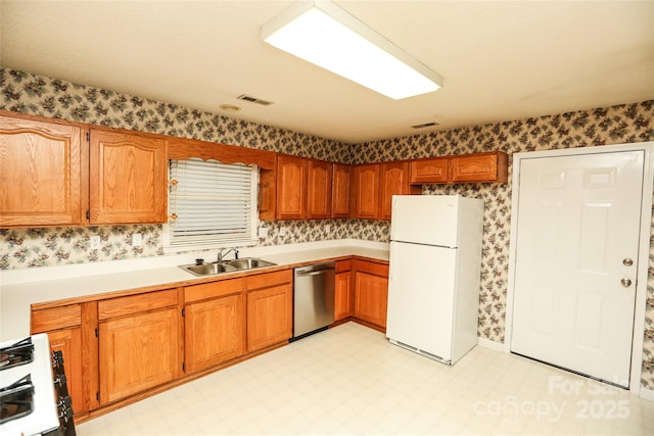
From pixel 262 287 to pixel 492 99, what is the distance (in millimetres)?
2689

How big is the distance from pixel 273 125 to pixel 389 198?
1.69m

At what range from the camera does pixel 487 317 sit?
11.8ft

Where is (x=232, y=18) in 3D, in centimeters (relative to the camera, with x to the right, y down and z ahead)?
(-47, -99, 161)

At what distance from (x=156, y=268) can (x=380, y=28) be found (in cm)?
273

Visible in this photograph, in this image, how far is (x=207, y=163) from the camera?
3.44 m

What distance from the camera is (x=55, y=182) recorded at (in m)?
2.26

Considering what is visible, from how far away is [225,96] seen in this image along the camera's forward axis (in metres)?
2.79

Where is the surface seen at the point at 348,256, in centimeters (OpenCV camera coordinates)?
(28, 49, 410)

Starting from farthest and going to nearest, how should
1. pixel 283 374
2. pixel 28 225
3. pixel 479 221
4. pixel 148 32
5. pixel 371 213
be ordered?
pixel 371 213 → pixel 479 221 → pixel 283 374 → pixel 28 225 → pixel 148 32

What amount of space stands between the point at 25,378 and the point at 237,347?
76.9 inches

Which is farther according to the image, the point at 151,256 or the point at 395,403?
the point at 151,256

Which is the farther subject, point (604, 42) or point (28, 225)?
point (28, 225)

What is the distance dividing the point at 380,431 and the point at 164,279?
2.00 metres

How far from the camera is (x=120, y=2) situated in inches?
58.9

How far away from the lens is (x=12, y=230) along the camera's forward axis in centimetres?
234

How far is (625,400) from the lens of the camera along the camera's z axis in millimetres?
2656

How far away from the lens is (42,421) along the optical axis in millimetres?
1001

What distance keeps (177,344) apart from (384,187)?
289cm

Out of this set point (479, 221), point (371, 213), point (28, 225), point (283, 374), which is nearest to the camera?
point (28, 225)

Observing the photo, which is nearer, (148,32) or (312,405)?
(148,32)

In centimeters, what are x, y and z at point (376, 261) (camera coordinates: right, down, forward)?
(60, 54, 395)

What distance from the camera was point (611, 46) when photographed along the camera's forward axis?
180 cm
